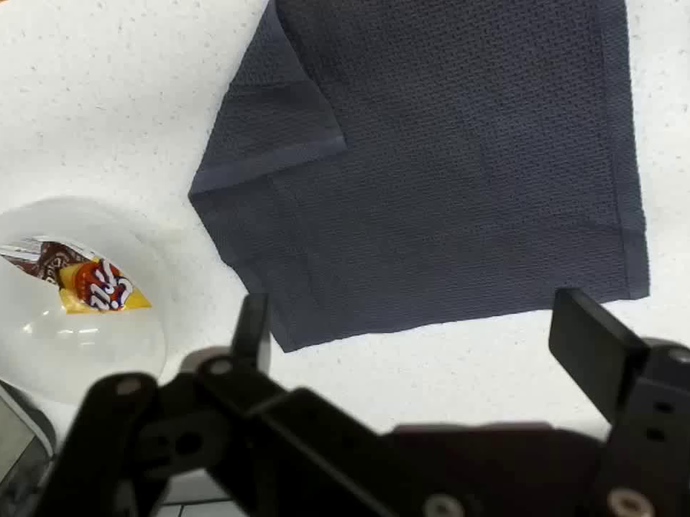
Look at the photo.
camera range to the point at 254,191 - 0.439 m
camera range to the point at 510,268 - 0.470 m
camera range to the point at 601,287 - 0.476 m
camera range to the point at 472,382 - 0.563 m
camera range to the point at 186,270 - 0.495 m
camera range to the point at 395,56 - 0.374 m
